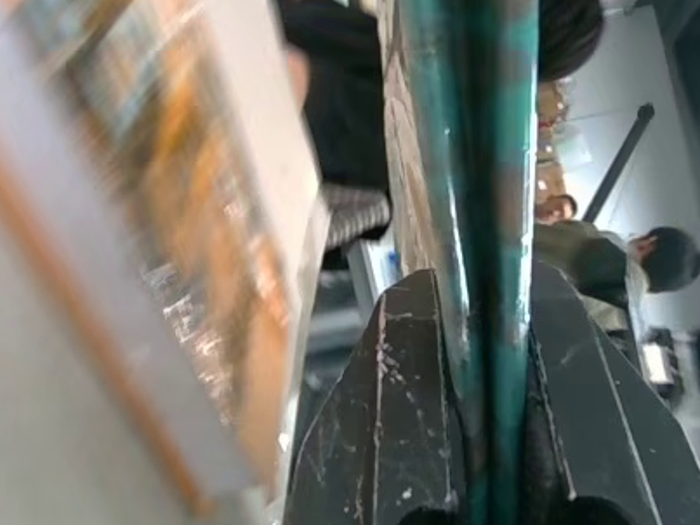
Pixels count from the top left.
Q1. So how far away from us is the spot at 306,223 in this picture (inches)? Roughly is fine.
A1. 24 in

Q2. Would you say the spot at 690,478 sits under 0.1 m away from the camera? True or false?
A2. true

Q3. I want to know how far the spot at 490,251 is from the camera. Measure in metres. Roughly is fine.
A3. 0.06 m

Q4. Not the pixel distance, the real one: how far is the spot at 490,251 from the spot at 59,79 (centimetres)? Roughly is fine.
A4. 16 cm

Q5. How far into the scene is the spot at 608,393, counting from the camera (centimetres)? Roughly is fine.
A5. 6 cm

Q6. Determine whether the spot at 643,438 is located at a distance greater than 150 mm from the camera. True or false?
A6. false

